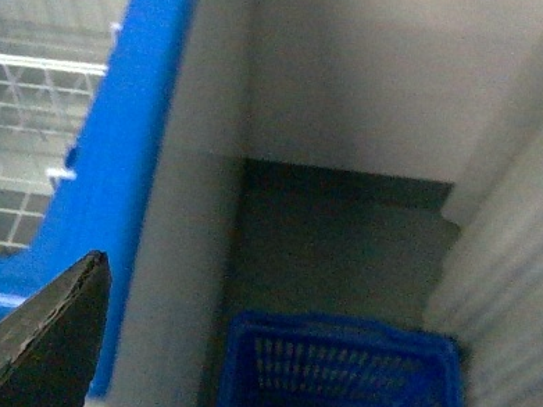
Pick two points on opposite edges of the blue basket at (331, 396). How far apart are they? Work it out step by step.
Actual size ≈ 30.7 cm
Edges: (218, 394), (460, 394)
Size in pixels = 460 - 218 = 242 px
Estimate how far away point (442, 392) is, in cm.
71.9
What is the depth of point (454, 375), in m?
0.714
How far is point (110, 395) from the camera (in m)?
0.264
